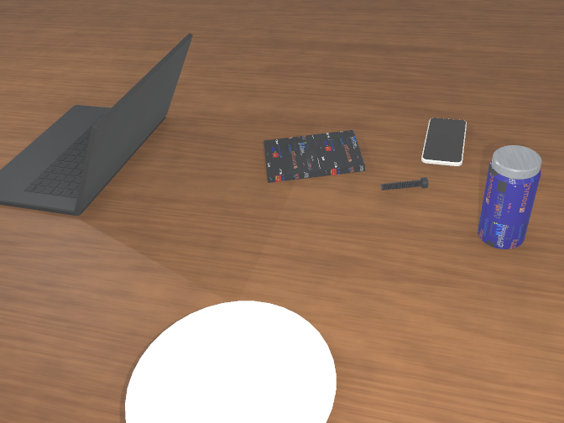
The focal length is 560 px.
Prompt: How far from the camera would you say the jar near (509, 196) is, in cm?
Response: 72.8

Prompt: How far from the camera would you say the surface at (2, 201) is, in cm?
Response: 98.7

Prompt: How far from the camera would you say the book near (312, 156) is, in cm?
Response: 99.8

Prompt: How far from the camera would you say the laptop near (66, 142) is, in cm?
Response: 111.7

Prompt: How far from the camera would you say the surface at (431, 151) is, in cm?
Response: 98.3

